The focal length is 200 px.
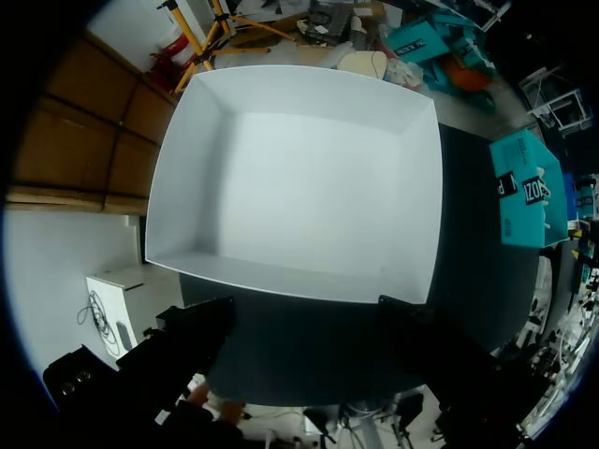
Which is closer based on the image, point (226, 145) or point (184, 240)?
point (184, 240)

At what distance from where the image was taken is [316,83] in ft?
0.777

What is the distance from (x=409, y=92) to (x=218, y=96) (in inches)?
12.66

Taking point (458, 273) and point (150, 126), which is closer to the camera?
point (458, 273)

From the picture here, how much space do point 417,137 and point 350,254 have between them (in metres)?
0.236

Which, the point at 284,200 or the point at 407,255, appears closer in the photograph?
the point at 407,255

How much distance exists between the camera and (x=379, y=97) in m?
0.239

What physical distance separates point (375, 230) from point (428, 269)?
0.467 feet

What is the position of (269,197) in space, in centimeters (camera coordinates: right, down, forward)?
(-6.3, -5.7, 34.0)

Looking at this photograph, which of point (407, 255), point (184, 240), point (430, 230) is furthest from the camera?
point (184, 240)

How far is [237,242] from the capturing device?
1.120 feet

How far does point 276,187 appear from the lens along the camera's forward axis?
13.37 inches

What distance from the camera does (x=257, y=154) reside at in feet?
1.111

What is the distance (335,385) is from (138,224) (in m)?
1.438

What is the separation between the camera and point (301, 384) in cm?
34.7

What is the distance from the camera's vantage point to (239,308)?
1.132 feet

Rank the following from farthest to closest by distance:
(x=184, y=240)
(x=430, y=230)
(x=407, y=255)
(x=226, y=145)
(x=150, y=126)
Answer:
(x=150, y=126), (x=226, y=145), (x=184, y=240), (x=407, y=255), (x=430, y=230)

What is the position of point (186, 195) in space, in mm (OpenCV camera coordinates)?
(-201, -60, 289)

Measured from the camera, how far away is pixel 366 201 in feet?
1.114

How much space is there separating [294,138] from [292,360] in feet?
1.441

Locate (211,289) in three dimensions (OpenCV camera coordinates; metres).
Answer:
(-0.185, 0.116, 0.345)

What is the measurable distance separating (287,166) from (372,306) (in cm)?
30.5

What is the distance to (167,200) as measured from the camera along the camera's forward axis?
0.785 ft
